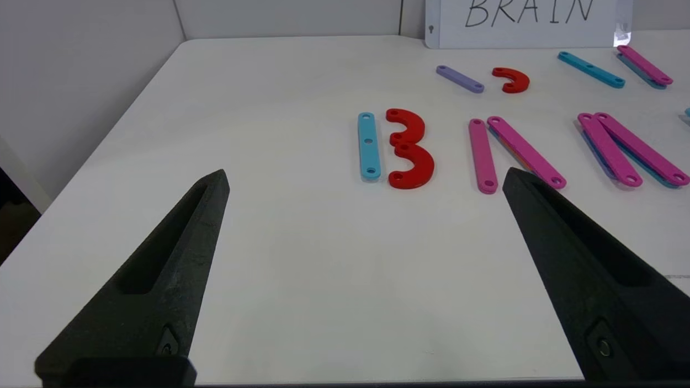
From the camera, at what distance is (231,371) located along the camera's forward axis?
0.772ft

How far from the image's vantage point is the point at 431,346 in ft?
0.803

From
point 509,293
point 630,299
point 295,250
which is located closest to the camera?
point 630,299

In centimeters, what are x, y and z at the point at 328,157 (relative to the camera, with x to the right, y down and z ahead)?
(-1.8, -4.0, 38.9)

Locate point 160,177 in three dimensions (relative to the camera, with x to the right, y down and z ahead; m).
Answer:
(-0.195, -0.017, 0.374)

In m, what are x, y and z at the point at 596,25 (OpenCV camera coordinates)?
(0.409, -0.274, 0.576)

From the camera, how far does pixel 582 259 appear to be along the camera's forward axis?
0.082m

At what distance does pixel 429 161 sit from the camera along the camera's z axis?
37.0 cm

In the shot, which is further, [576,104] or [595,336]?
[576,104]

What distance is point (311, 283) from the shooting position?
28.2 cm

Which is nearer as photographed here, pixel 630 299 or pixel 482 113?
pixel 630 299

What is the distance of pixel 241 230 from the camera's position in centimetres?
32.1

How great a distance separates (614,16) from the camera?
57.4 cm

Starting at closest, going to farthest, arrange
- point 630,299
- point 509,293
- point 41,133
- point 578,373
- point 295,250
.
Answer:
point 630,299
point 578,373
point 509,293
point 295,250
point 41,133

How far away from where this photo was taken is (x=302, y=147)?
0.403m

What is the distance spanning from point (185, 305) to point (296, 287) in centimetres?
20.0

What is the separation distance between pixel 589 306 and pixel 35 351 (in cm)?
32.9

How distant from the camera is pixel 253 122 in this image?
44.0 centimetres

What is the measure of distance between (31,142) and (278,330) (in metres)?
0.332

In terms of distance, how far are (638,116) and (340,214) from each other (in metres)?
0.383

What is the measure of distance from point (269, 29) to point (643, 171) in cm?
58.6

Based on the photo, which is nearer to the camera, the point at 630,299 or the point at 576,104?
the point at 630,299

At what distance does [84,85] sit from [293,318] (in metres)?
0.395
